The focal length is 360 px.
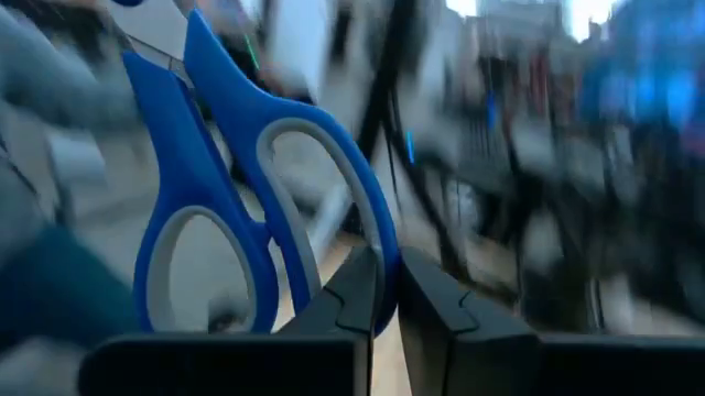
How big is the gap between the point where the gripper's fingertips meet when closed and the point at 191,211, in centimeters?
5.8

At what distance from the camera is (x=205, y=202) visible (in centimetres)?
9.4

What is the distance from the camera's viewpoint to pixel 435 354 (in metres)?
0.065

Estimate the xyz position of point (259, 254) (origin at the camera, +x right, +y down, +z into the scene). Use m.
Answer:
(-0.025, 0.014, 0.093)

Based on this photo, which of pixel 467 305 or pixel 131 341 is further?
pixel 467 305

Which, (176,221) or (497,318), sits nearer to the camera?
(497,318)

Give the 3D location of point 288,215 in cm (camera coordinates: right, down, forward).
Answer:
(-1.7, 0.4, 9.3)

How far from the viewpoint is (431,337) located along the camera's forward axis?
6.7 centimetres

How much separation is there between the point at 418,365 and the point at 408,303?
0.013 metres

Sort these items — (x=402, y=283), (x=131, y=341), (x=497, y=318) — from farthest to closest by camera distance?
(x=402, y=283) > (x=497, y=318) > (x=131, y=341)

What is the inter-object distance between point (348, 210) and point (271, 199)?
49.7 cm

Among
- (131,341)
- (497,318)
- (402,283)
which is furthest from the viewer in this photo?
(402,283)

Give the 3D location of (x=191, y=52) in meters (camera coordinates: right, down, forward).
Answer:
(-0.042, -0.038, 0.092)

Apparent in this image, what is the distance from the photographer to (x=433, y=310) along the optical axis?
66 mm

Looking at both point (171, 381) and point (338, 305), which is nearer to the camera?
point (171, 381)

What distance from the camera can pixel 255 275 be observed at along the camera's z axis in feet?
0.307

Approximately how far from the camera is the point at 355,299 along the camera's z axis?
0.069m

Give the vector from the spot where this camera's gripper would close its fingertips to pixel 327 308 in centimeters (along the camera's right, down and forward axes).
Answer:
(-1.5, 0.2, -4.3)

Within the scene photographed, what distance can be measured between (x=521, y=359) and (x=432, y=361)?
0.032 m

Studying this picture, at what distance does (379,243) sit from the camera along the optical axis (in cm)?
9.3

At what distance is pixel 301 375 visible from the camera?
0.035 metres

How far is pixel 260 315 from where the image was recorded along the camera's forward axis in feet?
0.307

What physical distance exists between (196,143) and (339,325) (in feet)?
0.203

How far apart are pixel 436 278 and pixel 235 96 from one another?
0.067 metres
